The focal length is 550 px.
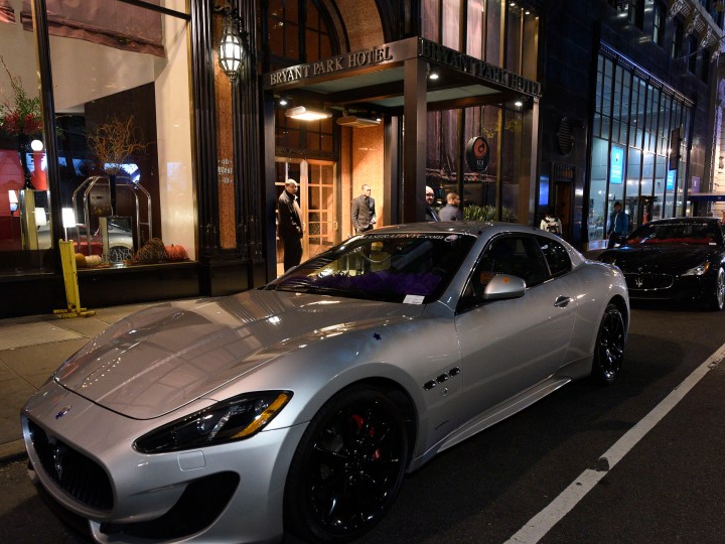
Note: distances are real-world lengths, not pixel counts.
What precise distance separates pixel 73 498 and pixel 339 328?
1.38 m

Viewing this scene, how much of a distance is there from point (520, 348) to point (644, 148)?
2561 centimetres

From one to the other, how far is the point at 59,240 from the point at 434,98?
22.9ft

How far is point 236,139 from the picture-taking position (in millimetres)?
9468

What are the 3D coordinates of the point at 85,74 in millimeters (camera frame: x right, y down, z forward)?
(-4397, -3139, 8941)

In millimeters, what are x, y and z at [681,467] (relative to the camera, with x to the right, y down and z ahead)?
(2002, 1230, 3323)

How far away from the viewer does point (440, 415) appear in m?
3.00

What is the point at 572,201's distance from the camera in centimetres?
1888

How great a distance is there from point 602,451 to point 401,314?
1757mm

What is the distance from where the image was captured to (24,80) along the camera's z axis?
8180 millimetres

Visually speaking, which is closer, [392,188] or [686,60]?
[392,188]

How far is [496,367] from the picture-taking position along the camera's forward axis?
3.41 meters

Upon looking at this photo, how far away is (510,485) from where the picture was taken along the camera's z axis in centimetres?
317

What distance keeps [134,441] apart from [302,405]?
67 centimetres

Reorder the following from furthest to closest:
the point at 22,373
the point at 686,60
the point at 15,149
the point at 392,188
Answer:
the point at 686,60, the point at 392,188, the point at 15,149, the point at 22,373

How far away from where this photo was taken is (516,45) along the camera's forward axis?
16.3m

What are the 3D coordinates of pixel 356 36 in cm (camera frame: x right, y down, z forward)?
(-11, -502, 1179)

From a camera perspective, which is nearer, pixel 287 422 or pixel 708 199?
pixel 287 422

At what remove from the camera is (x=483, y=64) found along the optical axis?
346 inches

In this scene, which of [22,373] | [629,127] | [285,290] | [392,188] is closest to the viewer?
[285,290]

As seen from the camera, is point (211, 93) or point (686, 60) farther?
point (686, 60)

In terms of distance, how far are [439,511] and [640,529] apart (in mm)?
1016

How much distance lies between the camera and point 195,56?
9.06m
